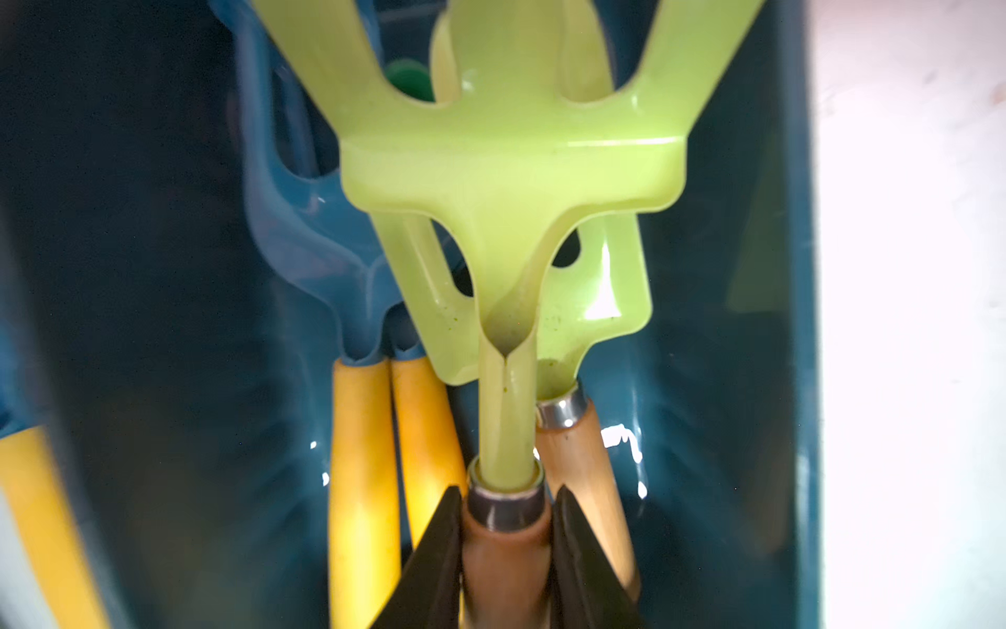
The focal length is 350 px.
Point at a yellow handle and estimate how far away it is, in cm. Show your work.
Location: (364, 542)
Opposite edges: (329, 494), (397, 494)
Size in the image = 397 - 329 = 68 px
Actual size ≈ 2.2 cm
Distance from the camera = focal length × actual size / size in the image = 350 × 2.2 / 68 = 11.3 cm
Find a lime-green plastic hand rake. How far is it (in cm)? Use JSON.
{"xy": [511, 162], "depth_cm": 7.2}
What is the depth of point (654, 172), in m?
0.071
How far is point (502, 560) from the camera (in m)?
0.075
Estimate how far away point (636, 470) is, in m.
0.142
